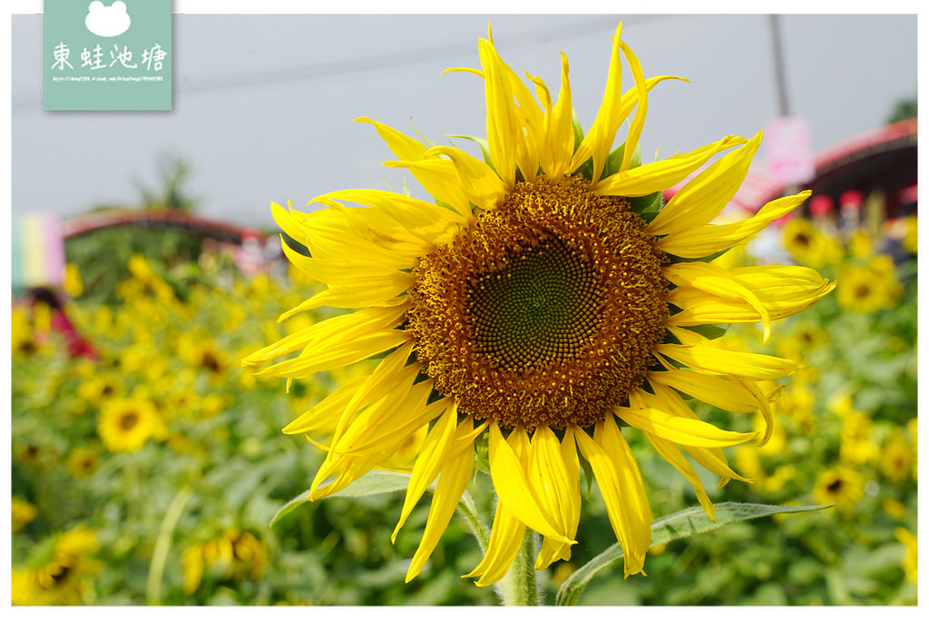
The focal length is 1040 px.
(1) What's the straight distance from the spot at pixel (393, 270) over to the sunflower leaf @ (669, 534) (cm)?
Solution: Approx. 12.8 centimetres
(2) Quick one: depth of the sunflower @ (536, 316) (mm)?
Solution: Approx. 357 millimetres
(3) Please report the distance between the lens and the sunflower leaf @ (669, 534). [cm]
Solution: Approx. 34.9 centimetres
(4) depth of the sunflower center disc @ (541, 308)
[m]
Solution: Approx. 0.356 metres
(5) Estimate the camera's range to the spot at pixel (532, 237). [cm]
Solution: Approx. 34.7 centimetres
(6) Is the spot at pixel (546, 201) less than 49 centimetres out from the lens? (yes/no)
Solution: Yes
